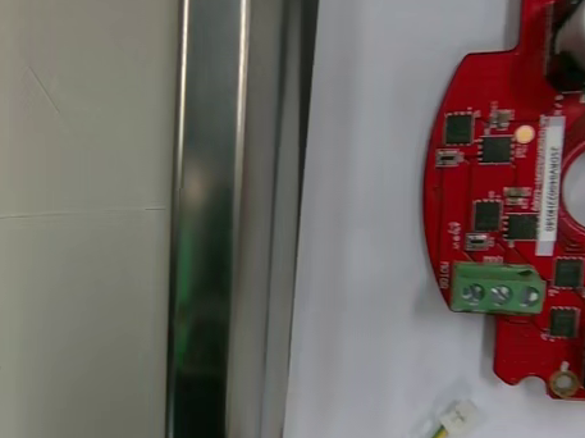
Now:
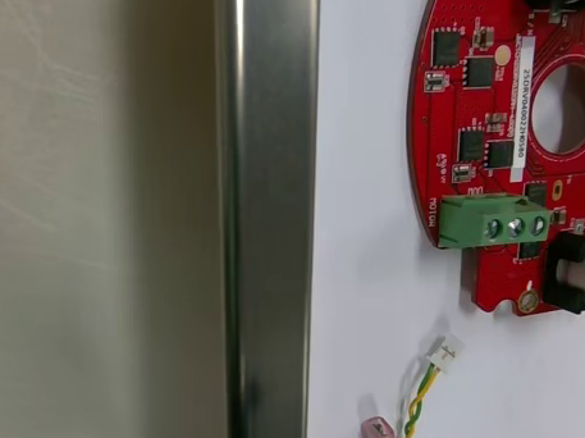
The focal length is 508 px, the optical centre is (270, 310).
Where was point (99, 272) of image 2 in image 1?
out of view
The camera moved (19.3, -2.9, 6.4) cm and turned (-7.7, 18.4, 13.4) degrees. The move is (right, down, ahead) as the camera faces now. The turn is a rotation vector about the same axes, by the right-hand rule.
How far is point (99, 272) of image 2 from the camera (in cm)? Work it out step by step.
Same point in image 1: out of view, so can't triangulate
Depth ≈ 10.7 cm
